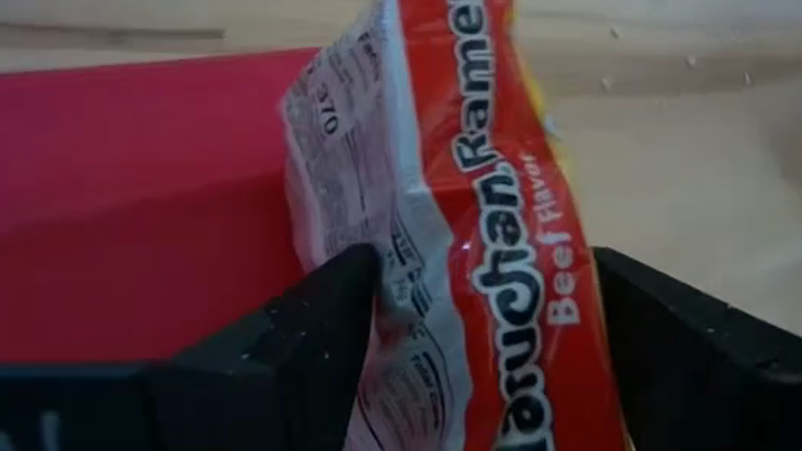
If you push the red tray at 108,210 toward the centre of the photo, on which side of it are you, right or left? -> Left.
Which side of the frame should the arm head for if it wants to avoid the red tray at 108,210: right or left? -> Right.
